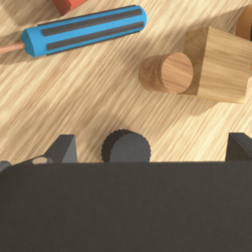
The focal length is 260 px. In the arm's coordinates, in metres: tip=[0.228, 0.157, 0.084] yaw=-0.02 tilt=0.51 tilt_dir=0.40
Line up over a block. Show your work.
Block: at (218, 65)
Where the gripper would land: (98, 126)
Gap right in the image ≈ 0.082 m
Gap up in the image ≈ 0.040 m
Image right, in the arm's axes = (cos(yaw), sin(yaw)) = (cos(-0.02), sin(-0.02)) = (1.000, -0.020)
Image up, in the arm's axes = (-sin(yaw), cos(yaw)) = (0.020, 1.000)
Move = gap right * image right + gap up * image up = 0.082 * (1.000, -0.020) + 0.040 * (0.020, 1.000) = (0.083, 0.038) m
Goal = tip + move = (0.228, 0.157) + (0.083, 0.038) = (0.311, 0.195) m
Distance to move = sqrt(0.083^2 + 0.038^2) = 0.091 m
Lined up before the move (within 0.02 m)? 0.091 >= 0.02, so no
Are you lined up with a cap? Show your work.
Cap: at (125, 147)
Where the gripper would land: (98, 126)
Gap right in the image ≈ 0.012 m
Gap up in the image ≈ -0.013 m
Image right, in the arm's axes = (cos(yaw), sin(yaw)) = (cos(-0.02), sin(-0.02)) = (1.000, -0.020)
Image up, in the arm's axes = (-sin(yaw), cos(yaw)) = (0.020, 1.000)
Move = gap right * image right + gap up * image up = 0.012 * (1.000, -0.020) + (-0.013) * (0.020, 1.000) = (0.012, -0.013) m
Goal = tip + move = (0.228, 0.157) + (0.012, -0.013) = (0.240, 0.144) m
Distance to move = sqrt(0.012^2 + (-0.013)^2) = 0.018 m
Lined up (within 0.02 m)? 0.018 < 0.02, so yes
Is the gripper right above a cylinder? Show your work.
Cylinder: at (166, 73)
Where the gripper would land: (98, 126)
Gap right in the image ≈ 0.034 m
Gap up in the image ≈ 0.035 m
Image right, in the arm's axes = (cos(yaw), sin(yaw)) = (cos(-0.02), sin(-0.02)) = (1.000, -0.020)
Image up, in the arm's axes = (-sin(yaw), cos(yaw)) = (0.020, 1.000)
Move = gap right * image right + gap up * image up = 0.034 * (1.000, -0.020) + 0.035 * (0.020, 1.000) = (0.035, 0.034) m
Goal = tip + move = (0.228, 0.157) + (0.035, 0.034) = (0.263, 0.191) m
Distance to move = sqrt(0.035^2 + 0.034^2) = 0.049 m
Lined up (within 0.02 m)? 0.049 >= 0.02, so no
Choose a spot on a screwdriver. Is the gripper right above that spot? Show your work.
Screwdriver: at (73, 32)
Where the gripper would land: (98, 126)
Gap right in the image ≈ -0.018 m
Gap up in the image ≈ 0.057 m
Image right, in the arm's axes = (cos(yaw), sin(yaw)) = (cos(-0.02), sin(-0.02)) = (1.000, -0.020)
Image up, in the arm's axes = (-sin(yaw), cos(yaw)) = (0.020, 1.000)
Move = gap right * image right + gap up * image up = -0.018 * (1.000, -0.020) + 0.057 * (0.020, 1.000) = (-0.017, 0.057) m
Goal = tip + move = (0.228, 0.157) + (-0.017, 0.057) = (0.211, 0.214) m
Distance to move = sqrt((-0.017)^2 + 0.057^2) = 0.059 m
Lined up (within 0.02 m)? 0.059 >= 0.02, so no
